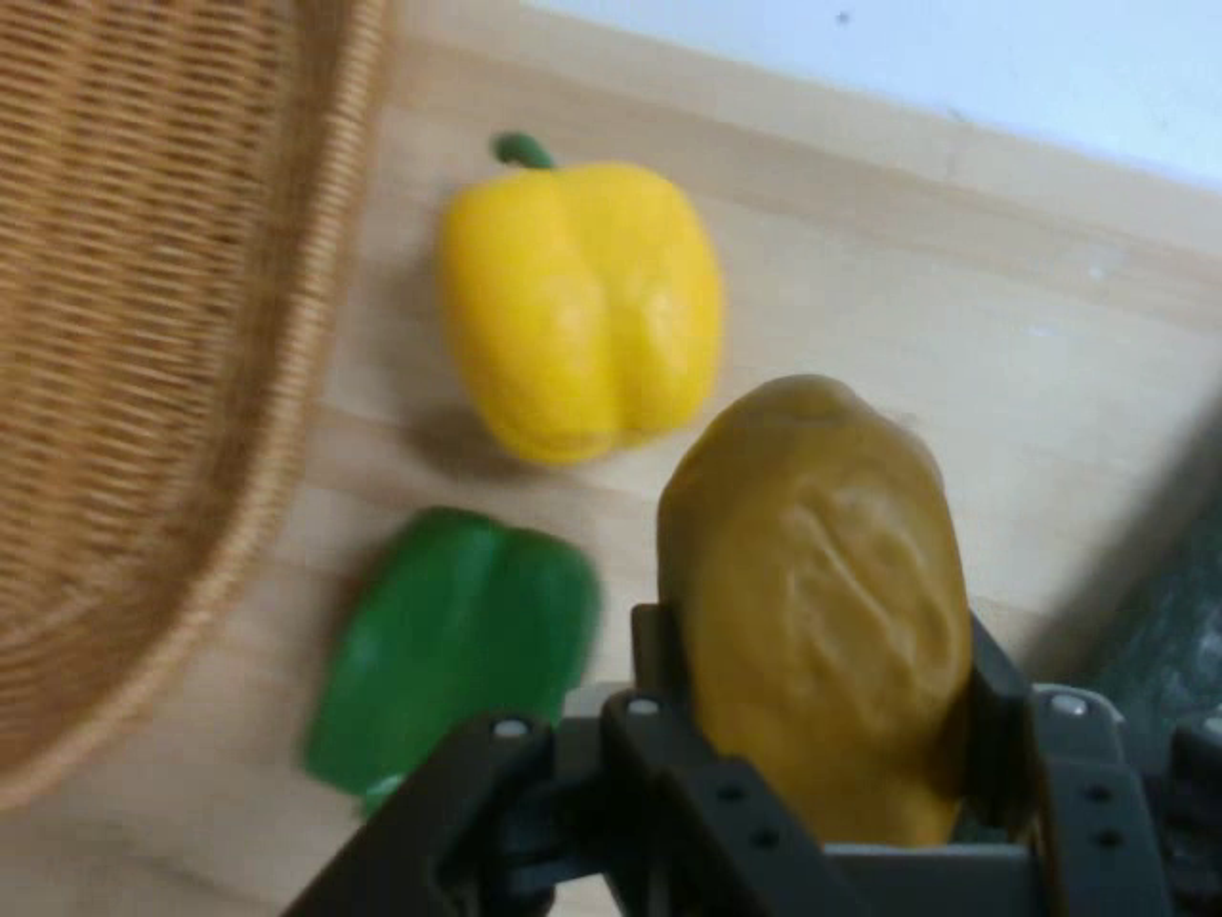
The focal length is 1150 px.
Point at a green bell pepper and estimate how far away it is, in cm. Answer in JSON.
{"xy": [459, 640], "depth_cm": 28.5}
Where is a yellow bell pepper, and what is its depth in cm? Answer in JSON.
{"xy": [585, 308], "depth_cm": 27.9}
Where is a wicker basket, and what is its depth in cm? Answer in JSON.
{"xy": [132, 342], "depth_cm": 34.3}
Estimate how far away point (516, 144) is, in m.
0.31
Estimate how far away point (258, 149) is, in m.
0.35
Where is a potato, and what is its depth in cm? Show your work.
Pixel: (823, 614)
Edges: (678, 610), (969, 610)
Apparent size = 969 − 678 = 291 px
True size ≈ 4.0 cm
Depth = focal length × true size ÷ apparent size = 1150 × 4.0 ÷ 291 = 15.8 cm
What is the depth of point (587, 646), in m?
0.29
